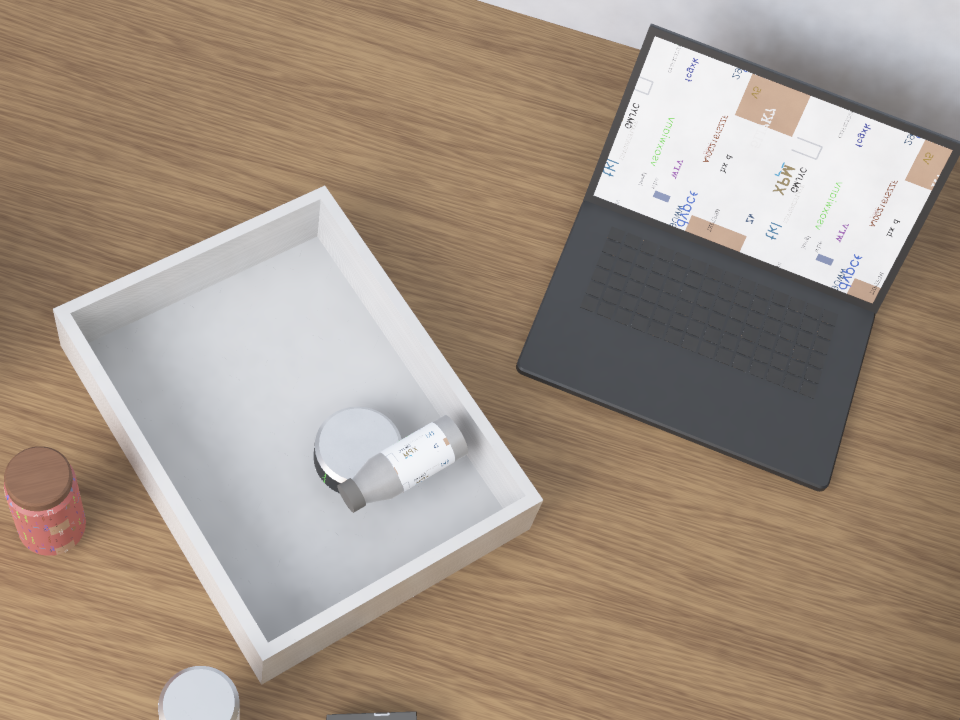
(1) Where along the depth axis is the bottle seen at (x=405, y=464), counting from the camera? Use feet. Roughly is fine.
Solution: 5
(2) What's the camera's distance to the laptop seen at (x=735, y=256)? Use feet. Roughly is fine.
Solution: 5
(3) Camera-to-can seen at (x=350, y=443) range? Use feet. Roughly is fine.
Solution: 5
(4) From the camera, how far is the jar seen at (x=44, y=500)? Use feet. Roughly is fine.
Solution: 4
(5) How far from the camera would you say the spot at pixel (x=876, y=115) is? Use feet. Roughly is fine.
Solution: 5
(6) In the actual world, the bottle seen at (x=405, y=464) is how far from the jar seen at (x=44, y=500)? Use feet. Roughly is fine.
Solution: 1
